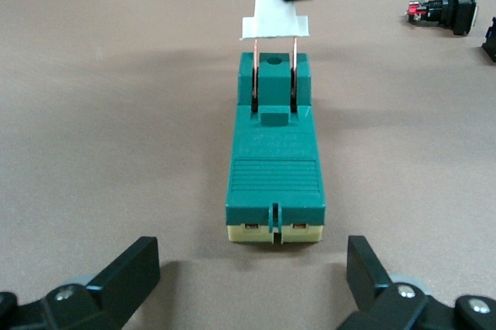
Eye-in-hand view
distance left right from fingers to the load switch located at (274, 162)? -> Right 11 millimetres.
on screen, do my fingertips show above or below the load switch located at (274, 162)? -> Below.
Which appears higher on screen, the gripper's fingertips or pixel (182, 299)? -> The gripper's fingertips.
